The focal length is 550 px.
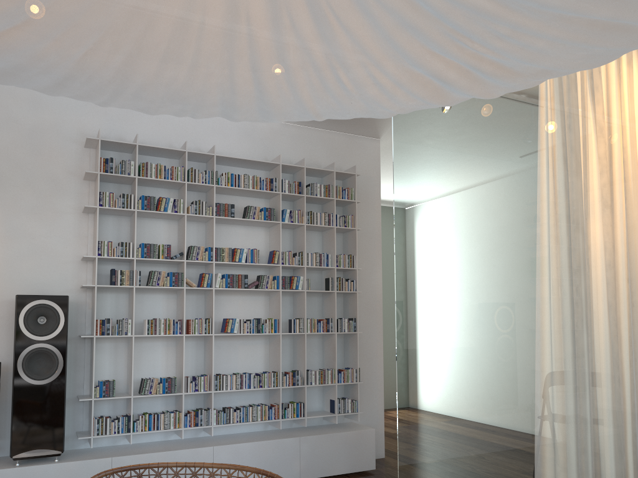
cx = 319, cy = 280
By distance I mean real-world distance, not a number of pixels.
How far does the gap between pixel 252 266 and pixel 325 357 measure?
96cm

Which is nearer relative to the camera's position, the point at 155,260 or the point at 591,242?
the point at 591,242

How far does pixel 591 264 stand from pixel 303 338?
9.77ft

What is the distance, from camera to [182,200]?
3.87 meters

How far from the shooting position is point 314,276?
4.53 meters

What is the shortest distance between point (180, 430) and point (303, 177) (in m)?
2.09

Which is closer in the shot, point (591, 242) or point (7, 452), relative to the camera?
point (591, 242)

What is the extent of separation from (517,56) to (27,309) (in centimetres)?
333

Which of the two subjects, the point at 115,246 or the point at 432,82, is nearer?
the point at 432,82

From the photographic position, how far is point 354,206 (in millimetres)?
4524

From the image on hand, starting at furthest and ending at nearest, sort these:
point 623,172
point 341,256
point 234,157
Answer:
point 341,256 → point 234,157 → point 623,172

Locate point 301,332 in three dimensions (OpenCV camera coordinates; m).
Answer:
(-0.13, 0.40, 4.21)

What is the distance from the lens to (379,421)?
186 inches

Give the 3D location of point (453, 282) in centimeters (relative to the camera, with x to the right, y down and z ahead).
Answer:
(46, 1, 189)

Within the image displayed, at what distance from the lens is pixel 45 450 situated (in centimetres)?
327

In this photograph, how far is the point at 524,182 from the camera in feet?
5.35

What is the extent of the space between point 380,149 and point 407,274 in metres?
3.31

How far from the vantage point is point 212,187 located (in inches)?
157

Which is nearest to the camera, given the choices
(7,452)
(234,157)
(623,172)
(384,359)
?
(623,172)

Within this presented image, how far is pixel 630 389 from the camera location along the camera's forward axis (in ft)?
4.33

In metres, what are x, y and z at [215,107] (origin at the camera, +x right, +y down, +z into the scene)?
(-0.15, -0.26, 0.81)

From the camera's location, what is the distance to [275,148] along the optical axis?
175 inches

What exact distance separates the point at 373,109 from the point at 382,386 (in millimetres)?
4126
